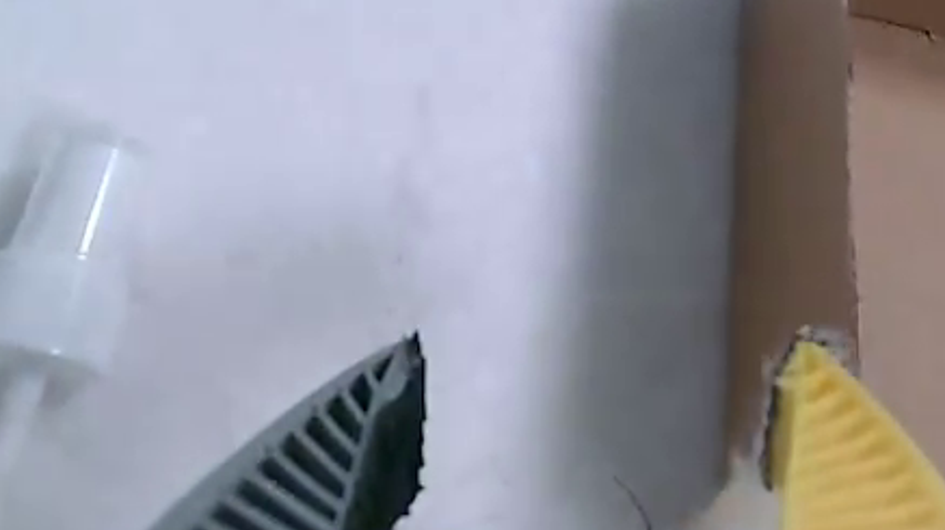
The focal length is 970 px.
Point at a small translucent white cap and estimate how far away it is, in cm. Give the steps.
Location: (48, 316)
Endpoints: (27, 370), (122, 140)
Apparent size = sqrt((122 - 27)^2 + (370 - 140)^2) = 249 px
True size: about 4.7 cm
Distance from the camera = focal length * true size / apparent size = 970 * 4.7 / 249 = 18.3 cm
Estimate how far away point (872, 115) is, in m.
0.25
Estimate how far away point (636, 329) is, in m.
0.21
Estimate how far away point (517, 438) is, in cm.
19.4
